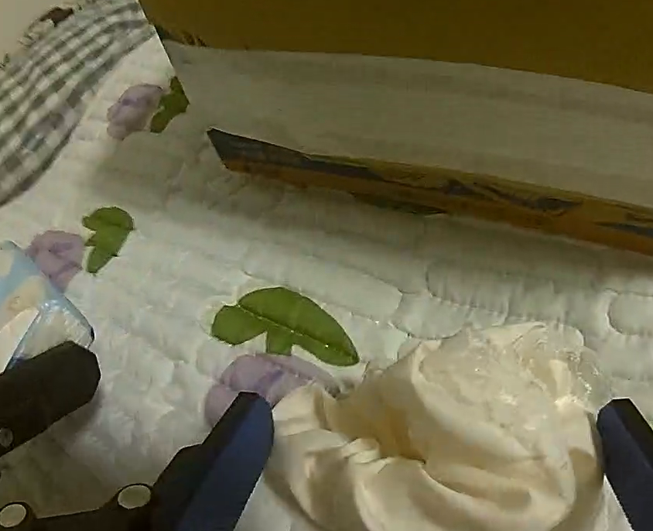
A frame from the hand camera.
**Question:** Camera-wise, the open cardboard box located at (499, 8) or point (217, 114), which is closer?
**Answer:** The open cardboard box located at (499, 8) is nearer the lens.

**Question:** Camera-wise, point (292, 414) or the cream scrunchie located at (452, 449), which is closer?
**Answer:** The cream scrunchie located at (452, 449) is nearer the lens.

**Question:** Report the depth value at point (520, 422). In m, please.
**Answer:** Roughly 0.08 m from the viewpoint.

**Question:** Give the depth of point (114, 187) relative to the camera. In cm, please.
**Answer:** 23 cm from the camera.

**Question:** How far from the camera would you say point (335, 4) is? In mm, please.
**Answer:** About 107 mm from the camera.

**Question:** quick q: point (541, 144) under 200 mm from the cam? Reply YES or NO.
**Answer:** YES

